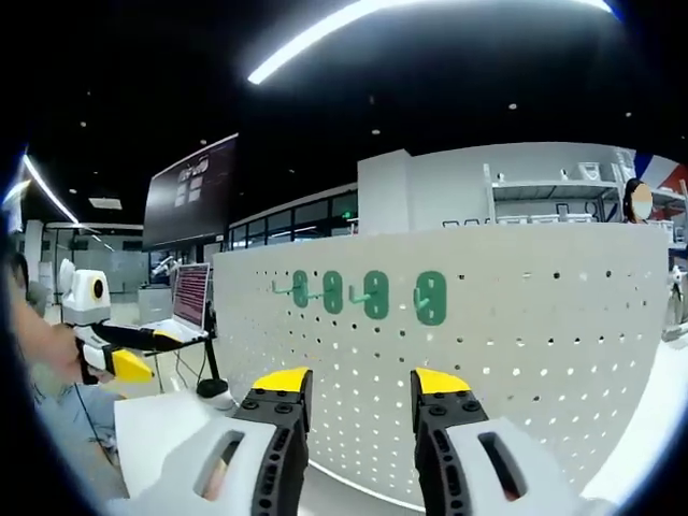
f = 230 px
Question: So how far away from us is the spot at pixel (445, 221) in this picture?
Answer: roughly 253.3 centimeters

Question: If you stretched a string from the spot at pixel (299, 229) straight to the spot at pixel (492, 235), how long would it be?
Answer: roughly 437.5 centimeters

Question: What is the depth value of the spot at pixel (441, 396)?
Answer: roughly 7.7 centimeters

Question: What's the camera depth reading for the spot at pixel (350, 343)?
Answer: roughly 22.4 centimeters

